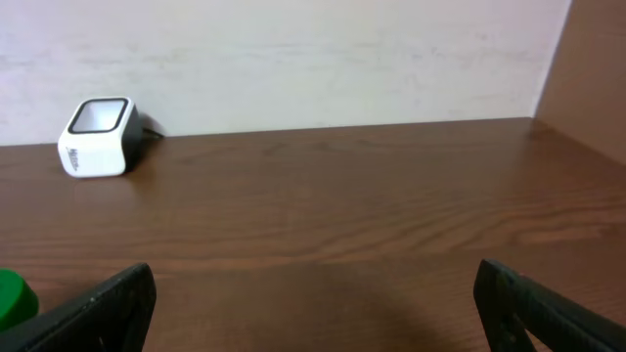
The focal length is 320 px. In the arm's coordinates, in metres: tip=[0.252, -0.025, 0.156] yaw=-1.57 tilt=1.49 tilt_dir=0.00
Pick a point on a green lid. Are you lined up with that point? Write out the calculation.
Green lid: at (18, 298)
Where the gripper would land if lowered straight down: below the image
Gap right in the image ≈ -0.183 m
Gap up in the image ≈ 0.064 m
Image right, in the arm's axes = (cos(yaw), sin(yaw)) = (cos(-1.57), sin(-1.57)) = (0.001, -1.000)
Image up, in the arm's axes = (-sin(yaw), cos(yaw)) = (1.000, 0.001)
Move = gap right × image right + gap up × image up = -0.183 × (0.001, -1.000) + 0.064 × (1.000, 0.001) = (0.064, 0.183) m
Target = tip + move = (0.252, -0.025) + (0.064, 0.183) = (0.316, 0.158) m
Distance to move = √(0.064² + 0.183²) = 0.194 m
Lined up (within 0.02 m)? 0.194 ≥ 0.02, so no
